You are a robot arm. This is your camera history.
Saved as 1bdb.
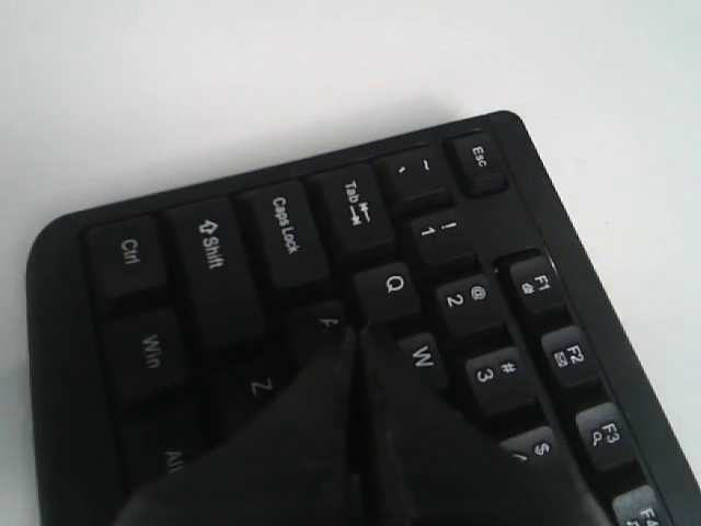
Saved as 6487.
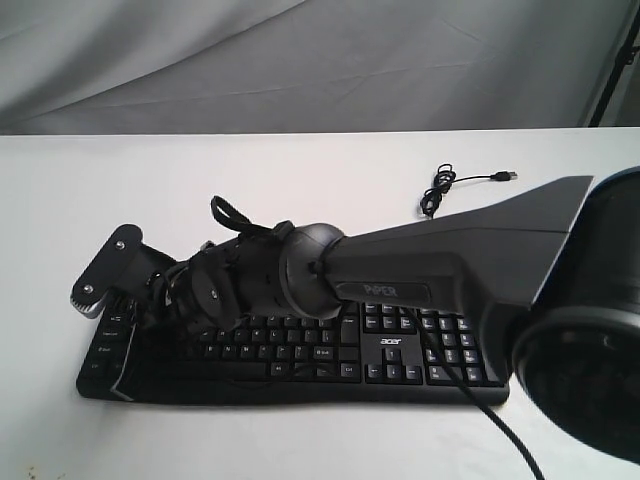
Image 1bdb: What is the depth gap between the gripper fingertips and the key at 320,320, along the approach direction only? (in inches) 0.6 in
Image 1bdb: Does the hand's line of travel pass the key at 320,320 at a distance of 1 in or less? Yes
